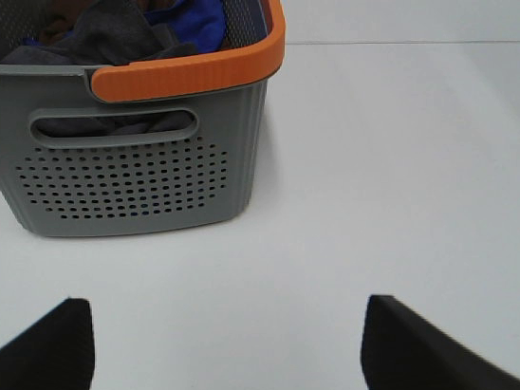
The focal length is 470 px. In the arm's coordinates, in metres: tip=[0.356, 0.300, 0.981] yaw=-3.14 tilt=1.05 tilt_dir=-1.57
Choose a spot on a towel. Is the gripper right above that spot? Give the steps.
Towel: at (116, 39)
Where the gripper would land: below the picture
Gap right in the picture ~ -0.106 m
Gap up in the picture ~ 0.371 m
Picture right, in the arm's axes = (cos(yaw), sin(yaw)) = (cos(-3.14), sin(-3.14)) = (-1.000, -0.002)
Picture up, in the arm's axes = (-sin(yaw), cos(yaw)) = (0.002, -1.000)
Move = gap right * picture right + gap up * picture up = -0.106 * (-1.000, -0.002) + 0.371 * (0.002, -1.000) = (0.107, -0.371) m
Goal = tip + move = (0.356, 0.300) + (0.107, -0.371) = (0.463, -0.071) m
Length of the move = sqrt(0.107**2 + (-0.371)**2) = 0.386 m
Lined up (within 0.02 m)? 0.386 >= 0.02, so no
